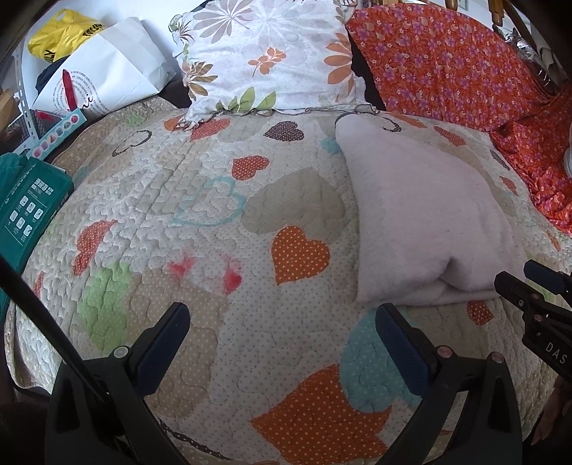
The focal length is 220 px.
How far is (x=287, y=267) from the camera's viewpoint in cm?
19.1

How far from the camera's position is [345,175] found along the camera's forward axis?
10.80 inches

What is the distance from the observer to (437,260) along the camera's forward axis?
0.418 feet

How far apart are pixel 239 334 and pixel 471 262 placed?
0.632 ft

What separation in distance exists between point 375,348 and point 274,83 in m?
0.48

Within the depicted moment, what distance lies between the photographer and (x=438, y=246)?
0.13m

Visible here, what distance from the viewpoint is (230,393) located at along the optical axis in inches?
4.85

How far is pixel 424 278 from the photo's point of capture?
0.419ft

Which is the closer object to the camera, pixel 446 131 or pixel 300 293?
pixel 300 293

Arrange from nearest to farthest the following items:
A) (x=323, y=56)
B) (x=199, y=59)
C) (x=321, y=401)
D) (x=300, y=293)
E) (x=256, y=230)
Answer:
(x=321, y=401), (x=300, y=293), (x=256, y=230), (x=323, y=56), (x=199, y=59)

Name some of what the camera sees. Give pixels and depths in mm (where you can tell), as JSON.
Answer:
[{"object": "floral pillow", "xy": [265, 54], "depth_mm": 348}, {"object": "green box", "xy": [29, 200]}]

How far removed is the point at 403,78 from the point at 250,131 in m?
0.44

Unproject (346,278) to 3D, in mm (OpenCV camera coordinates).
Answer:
(54, 33, 180)

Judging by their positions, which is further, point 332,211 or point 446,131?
point 446,131

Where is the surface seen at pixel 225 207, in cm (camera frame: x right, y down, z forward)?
(-6.7, -3.7, 24.8)

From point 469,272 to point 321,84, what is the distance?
0.44 m

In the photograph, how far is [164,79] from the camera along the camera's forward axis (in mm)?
474

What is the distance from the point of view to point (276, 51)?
13.43 inches
